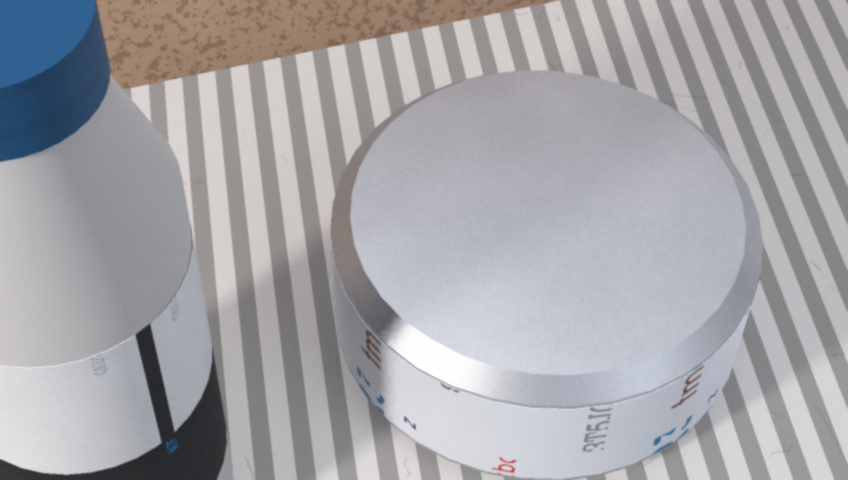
Any idea how far the spot at (630, 76) is from the can at (542, 273)? -> 98 millimetres
Any idea how far the spot at (242, 13) is from the spot at (531, 206)? -> 99 millimetres
Any idea how far the spot at (197, 440) is from the spot at (398, 164)? -> 72 millimetres
Any idea how far the spot at (726, 279) is from the spot at (157, 330)? -> 111 millimetres
is the can at (542, 273) closer than 600 millimetres to the camera
(Y/N) -> Y
From where the camera stands, is the spot at (157, 330) or the spot at (531, 206) closer? -> the spot at (157, 330)
camera-to-spot at (242, 13) minus camera-to-spot at (726, 279)? -> 71 millimetres
Which of the spot at (630, 76) and the spot at (197, 440) is at the front, depth-wise? -> the spot at (197, 440)
